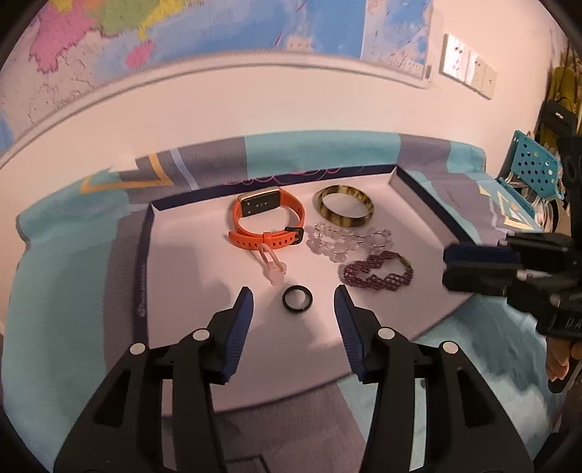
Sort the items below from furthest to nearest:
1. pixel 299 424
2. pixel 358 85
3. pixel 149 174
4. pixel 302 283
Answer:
pixel 358 85 → pixel 149 174 → pixel 302 283 → pixel 299 424

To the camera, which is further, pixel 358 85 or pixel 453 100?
pixel 453 100

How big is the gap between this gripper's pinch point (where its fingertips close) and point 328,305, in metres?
0.043

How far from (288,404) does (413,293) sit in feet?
0.437

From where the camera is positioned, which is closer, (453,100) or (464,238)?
(464,238)

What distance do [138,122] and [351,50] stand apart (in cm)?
28.6

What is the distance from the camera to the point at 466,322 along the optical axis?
147 millimetres

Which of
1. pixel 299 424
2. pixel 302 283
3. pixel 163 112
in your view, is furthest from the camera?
pixel 163 112

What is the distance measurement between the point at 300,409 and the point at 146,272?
0.485 ft

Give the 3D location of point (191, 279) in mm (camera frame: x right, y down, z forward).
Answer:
(-81, 36, 163)

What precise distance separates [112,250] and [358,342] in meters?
0.233

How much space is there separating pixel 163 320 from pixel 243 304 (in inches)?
3.26

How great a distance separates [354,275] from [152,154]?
0.266 m

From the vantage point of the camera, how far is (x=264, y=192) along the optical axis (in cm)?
20.8

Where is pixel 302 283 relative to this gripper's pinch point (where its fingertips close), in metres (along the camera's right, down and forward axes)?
(0.007, 0.003, 0.040)

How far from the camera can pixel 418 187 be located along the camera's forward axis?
0.781 ft

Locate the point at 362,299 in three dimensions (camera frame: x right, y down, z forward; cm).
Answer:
(5.4, 5.1, 16.4)

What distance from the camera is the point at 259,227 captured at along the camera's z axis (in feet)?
0.680

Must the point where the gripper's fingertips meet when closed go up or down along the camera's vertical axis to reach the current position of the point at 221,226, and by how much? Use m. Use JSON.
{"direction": "up", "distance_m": 0.043}

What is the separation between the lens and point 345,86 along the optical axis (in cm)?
25.2

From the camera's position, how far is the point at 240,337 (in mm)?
89

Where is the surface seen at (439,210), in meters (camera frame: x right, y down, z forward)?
(0.167, -0.028, 0.214)

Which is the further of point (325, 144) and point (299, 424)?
point (325, 144)

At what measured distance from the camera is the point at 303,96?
0.249 metres

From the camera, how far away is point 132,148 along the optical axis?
21.5 cm

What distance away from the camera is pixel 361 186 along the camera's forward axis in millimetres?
264

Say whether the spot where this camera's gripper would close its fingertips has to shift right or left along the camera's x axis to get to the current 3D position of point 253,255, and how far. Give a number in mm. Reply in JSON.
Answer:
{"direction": "left", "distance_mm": 33}
